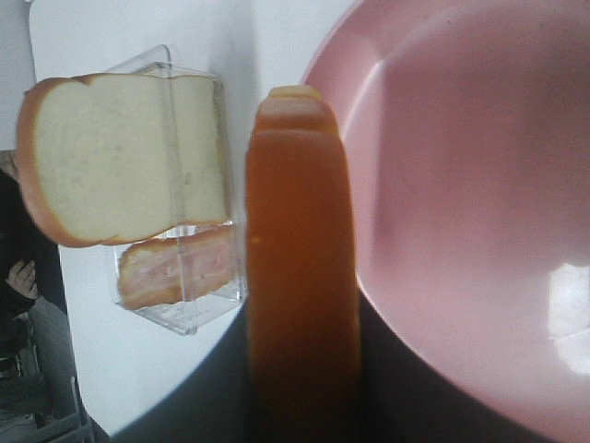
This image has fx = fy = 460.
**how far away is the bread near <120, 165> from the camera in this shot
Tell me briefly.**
The bread near <120, 165> lies at roughly 0.273 m from the camera.

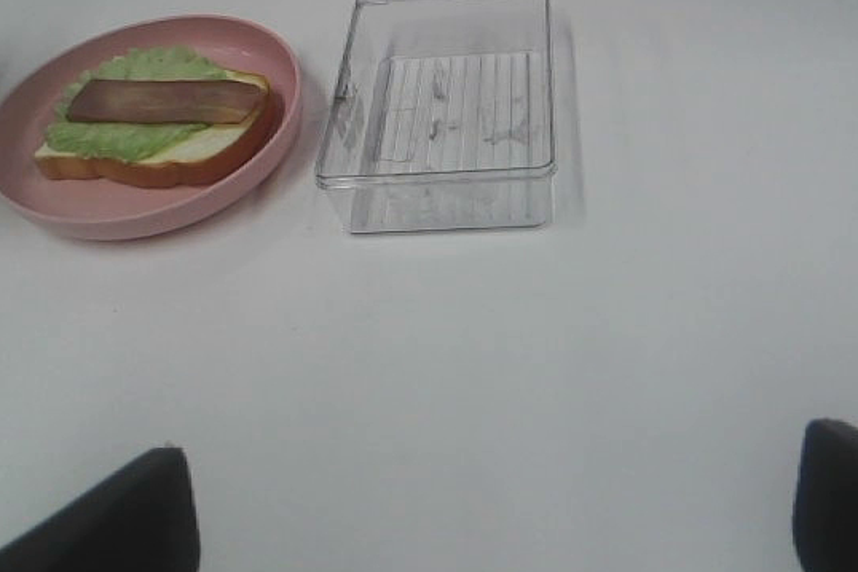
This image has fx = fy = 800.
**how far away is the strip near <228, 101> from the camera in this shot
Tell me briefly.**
The strip near <228, 101> lies at roughly 0.509 m from the camera.

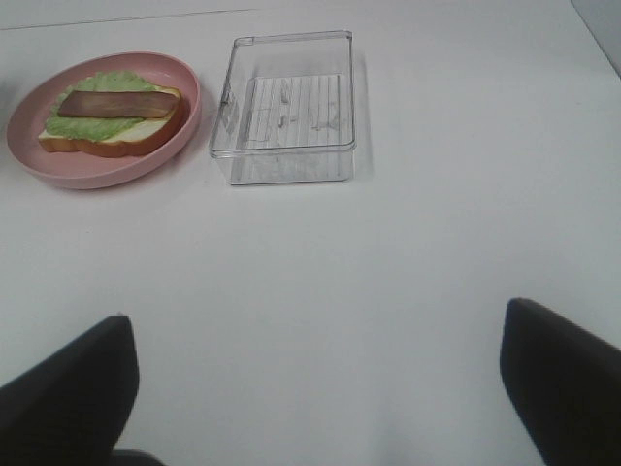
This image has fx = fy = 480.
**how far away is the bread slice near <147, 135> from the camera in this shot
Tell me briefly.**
The bread slice near <147, 135> lies at roughly 0.487 m from the camera.

